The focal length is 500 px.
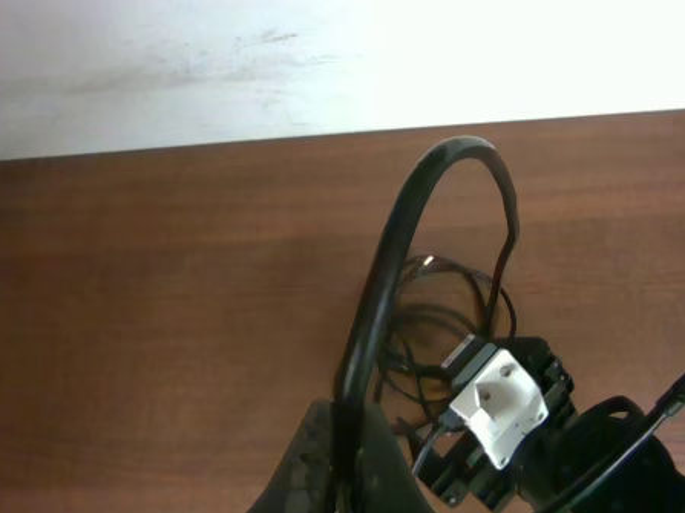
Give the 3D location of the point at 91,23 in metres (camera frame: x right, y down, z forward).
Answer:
(-0.249, -0.231, 0.495)

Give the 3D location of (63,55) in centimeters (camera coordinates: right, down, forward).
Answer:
(-29.7, -21.4, 53.4)

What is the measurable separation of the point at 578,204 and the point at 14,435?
707 millimetres

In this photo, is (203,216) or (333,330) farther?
(203,216)

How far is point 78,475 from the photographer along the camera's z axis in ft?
1.771

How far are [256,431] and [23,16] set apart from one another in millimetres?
478

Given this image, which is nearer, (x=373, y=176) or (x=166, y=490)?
(x=166, y=490)

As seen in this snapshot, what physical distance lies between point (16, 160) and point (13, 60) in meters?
0.222

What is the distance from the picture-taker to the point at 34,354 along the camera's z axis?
0.599 meters

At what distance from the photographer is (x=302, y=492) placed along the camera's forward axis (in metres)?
0.062

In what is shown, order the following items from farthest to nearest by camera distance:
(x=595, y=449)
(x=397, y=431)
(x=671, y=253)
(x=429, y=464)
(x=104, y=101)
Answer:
(x=104, y=101) → (x=671, y=253) → (x=397, y=431) → (x=429, y=464) → (x=595, y=449)

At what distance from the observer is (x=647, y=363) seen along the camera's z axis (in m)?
0.518

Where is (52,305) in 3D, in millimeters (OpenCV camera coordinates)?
(-358, 61, 622)

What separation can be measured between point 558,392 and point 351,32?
1.290 ft

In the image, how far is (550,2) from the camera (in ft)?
1.564

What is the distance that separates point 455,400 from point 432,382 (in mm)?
222

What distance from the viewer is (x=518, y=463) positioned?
330 mm

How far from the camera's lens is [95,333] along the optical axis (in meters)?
0.601

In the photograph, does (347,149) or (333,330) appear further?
(347,149)

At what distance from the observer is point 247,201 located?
64.9cm

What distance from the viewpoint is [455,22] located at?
0.499m

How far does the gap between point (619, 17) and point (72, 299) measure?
697 mm

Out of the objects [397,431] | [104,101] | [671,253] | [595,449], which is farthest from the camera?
[104,101]
